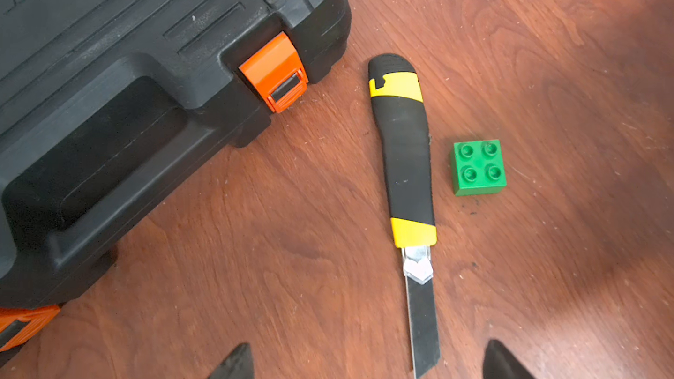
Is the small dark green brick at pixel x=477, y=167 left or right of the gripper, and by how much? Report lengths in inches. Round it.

right: 3 inches

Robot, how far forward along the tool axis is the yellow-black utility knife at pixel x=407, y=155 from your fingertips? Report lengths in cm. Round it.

14 centimetres

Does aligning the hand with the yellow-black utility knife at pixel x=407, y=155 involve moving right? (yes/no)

yes

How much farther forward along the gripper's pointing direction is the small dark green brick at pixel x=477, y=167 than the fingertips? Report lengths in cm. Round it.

13 centimetres

